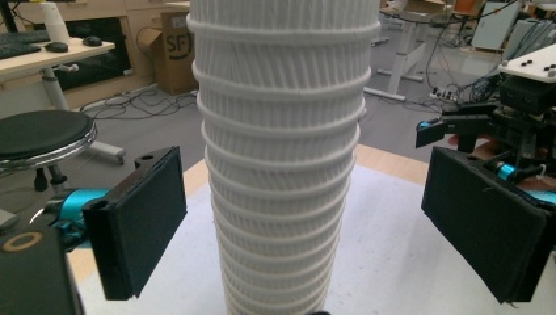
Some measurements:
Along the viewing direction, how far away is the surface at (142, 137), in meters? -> It's roughly 1.895 m from the lens.
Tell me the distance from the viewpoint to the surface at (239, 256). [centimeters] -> Somewhere near 15.4 cm.
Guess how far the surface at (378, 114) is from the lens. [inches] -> It's about 92.2 in away.
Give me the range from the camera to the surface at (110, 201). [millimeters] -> Roughly 64 mm from the viewpoint.
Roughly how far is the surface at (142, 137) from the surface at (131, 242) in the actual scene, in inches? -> Approximately 79.9 in.
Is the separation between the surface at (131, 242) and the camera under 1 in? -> No.
